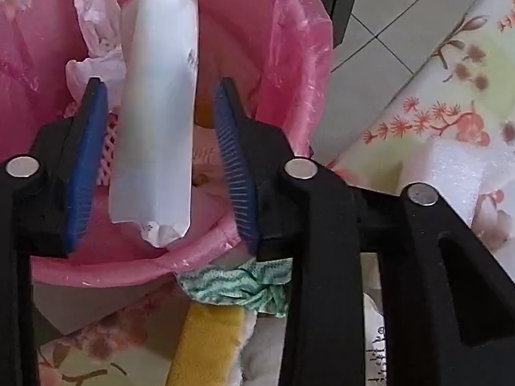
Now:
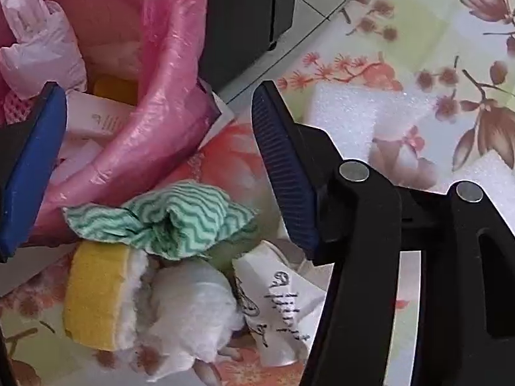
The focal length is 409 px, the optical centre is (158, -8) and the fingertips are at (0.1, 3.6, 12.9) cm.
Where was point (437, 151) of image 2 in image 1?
out of view
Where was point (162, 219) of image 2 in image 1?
[286, 282]
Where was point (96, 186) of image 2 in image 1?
[221, 250]
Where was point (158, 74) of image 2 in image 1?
[292, 129]
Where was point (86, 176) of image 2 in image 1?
[211, 240]
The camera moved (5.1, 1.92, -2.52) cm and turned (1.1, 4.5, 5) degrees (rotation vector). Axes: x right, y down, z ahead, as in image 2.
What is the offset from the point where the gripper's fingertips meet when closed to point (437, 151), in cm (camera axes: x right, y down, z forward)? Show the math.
Match in image 1: out of view, so can't triangulate
Depth ≈ 19.8 cm
Right of the camera ≈ 17.6 cm
Down from the camera ≈ 10.0 cm
From the fingertips = (right, down, depth) - fingertips = (17.6, 10.0, 19.8) - (0.1, 3.6, 12.9) = (17.5, 6.4, 6.9) cm
If I closed now, would that point be between the fingertips? no
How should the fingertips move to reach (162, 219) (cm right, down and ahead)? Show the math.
Match in image 1: (286, 282)
Lens distortion: too large to triangulate
Depth ≈ 16.2 cm
Right of the camera ≈ 0.2 cm
Down from the camera ≈ 10.2 cm
From the fingertips = (right, down, depth) - fingertips = (0.2, 10.2, 16.2) - (0.1, 3.6, 12.9) = (0.1, 6.6, 3.3) cm
If I closed now, would that point be between the fingertips? no
